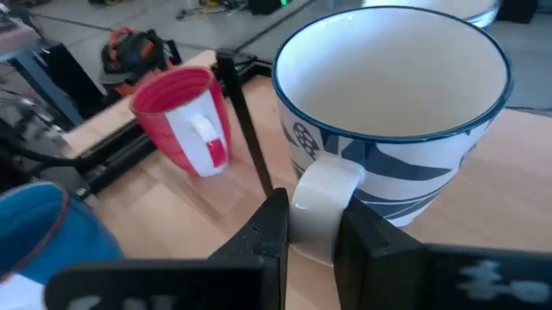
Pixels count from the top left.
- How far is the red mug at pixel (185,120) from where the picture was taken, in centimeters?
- 25.5 centimeters.
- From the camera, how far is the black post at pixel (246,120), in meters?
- 0.151 meters.
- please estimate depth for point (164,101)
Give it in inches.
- 12.4 inches.
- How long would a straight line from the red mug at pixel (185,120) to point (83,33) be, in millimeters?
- 4369 millimeters.
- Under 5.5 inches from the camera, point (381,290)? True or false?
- True.
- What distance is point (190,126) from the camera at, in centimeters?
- 25.8 centimeters.
